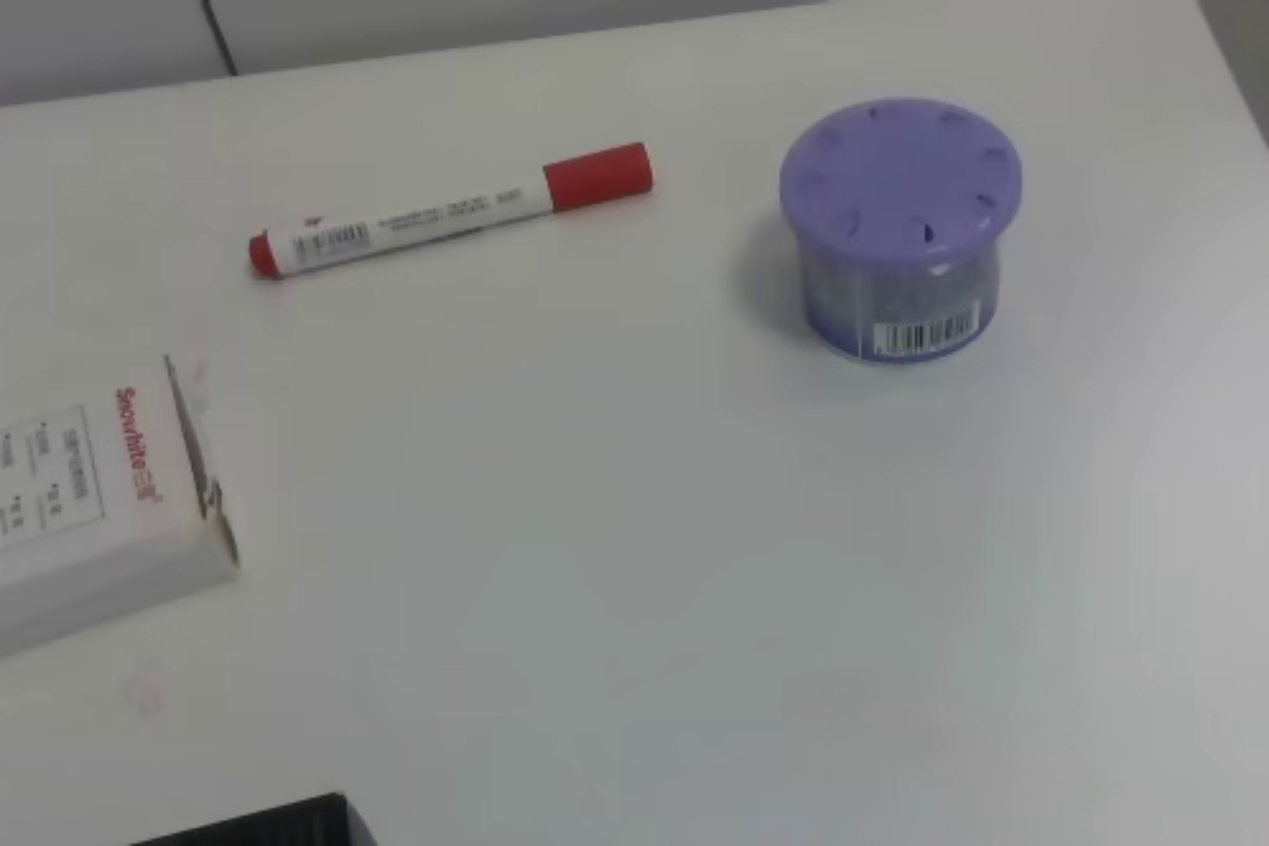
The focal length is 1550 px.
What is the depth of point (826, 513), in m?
0.475
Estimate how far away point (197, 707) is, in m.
0.444
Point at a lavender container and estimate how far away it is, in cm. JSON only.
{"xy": [898, 184], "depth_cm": 48.0}
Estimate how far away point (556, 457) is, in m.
0.495
